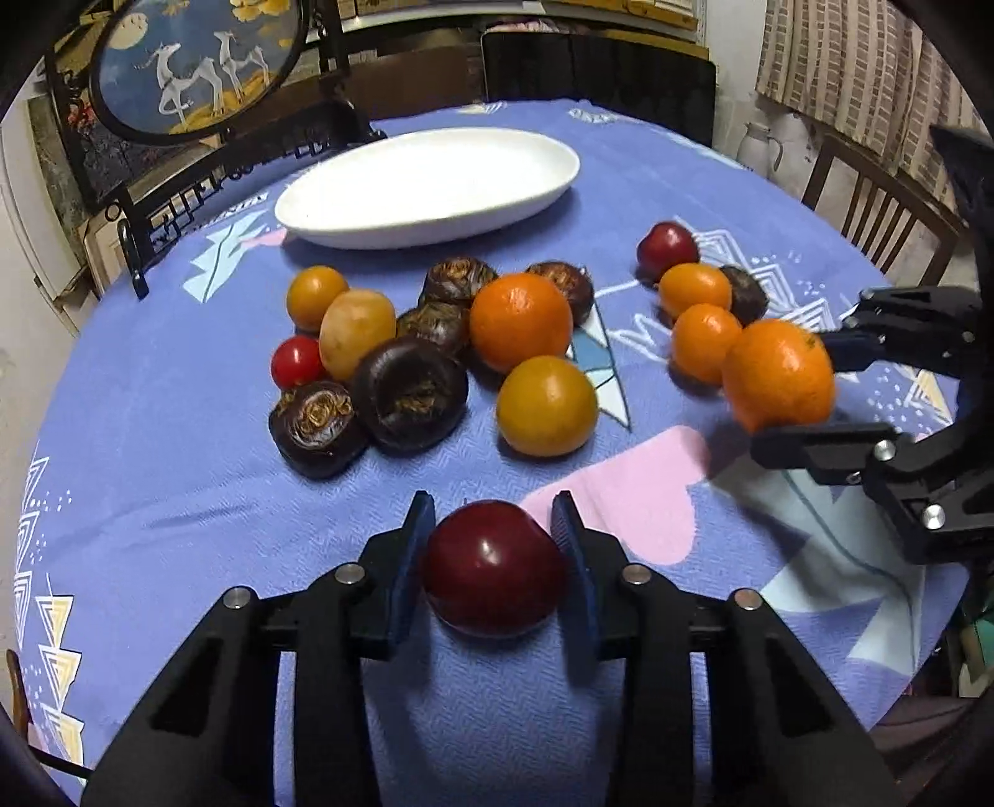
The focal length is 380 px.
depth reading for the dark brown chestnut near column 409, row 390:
5 inches.
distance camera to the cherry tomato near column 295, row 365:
6 inches.
